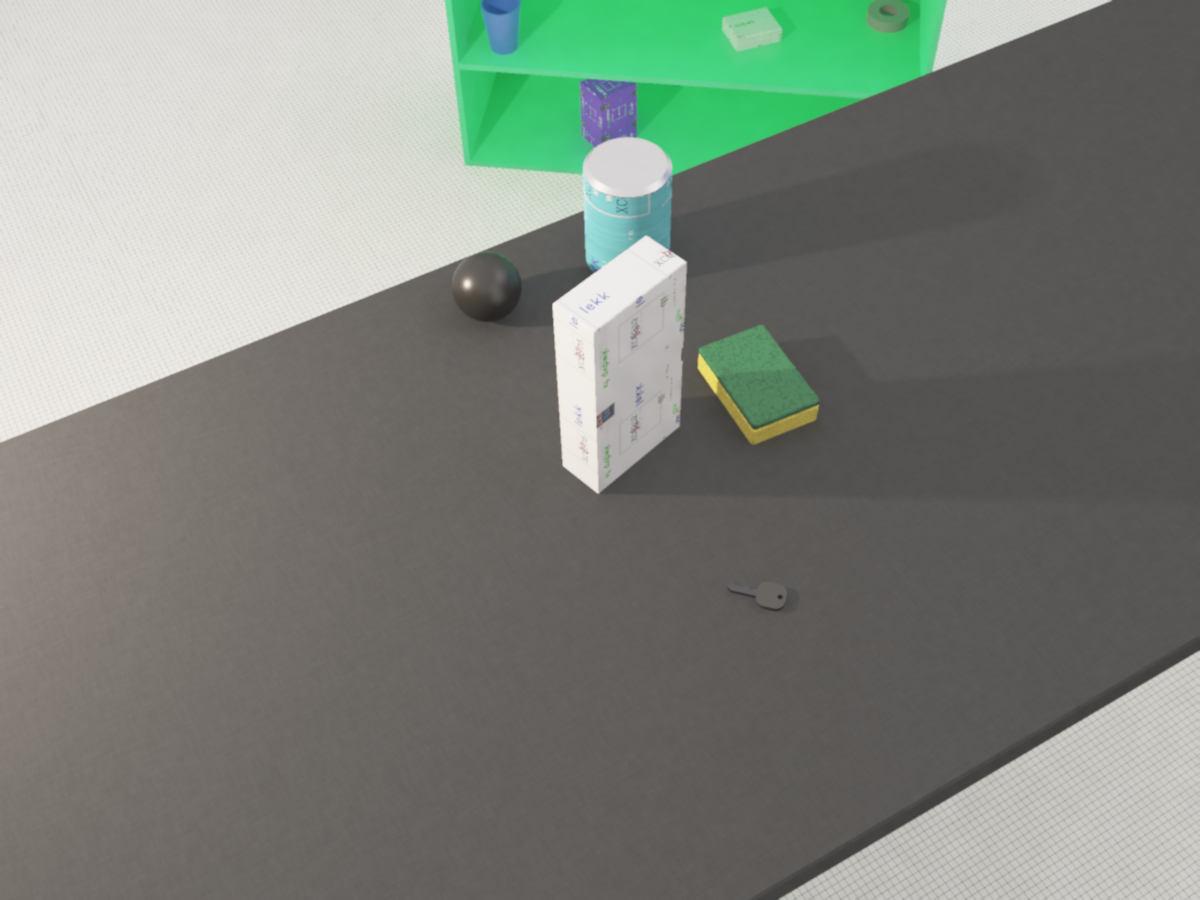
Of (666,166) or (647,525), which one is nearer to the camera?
(647,525)

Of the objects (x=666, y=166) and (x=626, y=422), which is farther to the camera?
(x=666, y=166)

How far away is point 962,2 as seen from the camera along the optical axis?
2689mm

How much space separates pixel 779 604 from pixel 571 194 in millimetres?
1480

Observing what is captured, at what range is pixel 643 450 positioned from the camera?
3.577 feet

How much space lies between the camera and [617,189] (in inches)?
44.38

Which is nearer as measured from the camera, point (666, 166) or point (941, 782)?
point (941, 782)

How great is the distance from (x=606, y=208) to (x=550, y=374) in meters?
0.145

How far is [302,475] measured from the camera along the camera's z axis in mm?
1091

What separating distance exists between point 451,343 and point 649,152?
0.231 meters

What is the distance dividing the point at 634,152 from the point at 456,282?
0.604 ft

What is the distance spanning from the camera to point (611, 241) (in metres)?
1.170

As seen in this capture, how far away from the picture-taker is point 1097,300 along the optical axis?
3.912 ft

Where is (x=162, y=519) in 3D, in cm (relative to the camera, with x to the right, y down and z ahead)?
(-33.8, 5.4, 106.8)

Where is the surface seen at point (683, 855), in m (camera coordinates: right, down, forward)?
(0.054, 0.263, 0.896)

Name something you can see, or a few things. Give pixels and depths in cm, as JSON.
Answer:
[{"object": "can", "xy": [625, 198], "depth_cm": 112.8}, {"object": "box", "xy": [620, 361], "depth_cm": 98.0}]

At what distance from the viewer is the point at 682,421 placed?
1118 mm

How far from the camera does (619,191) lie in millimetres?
1127
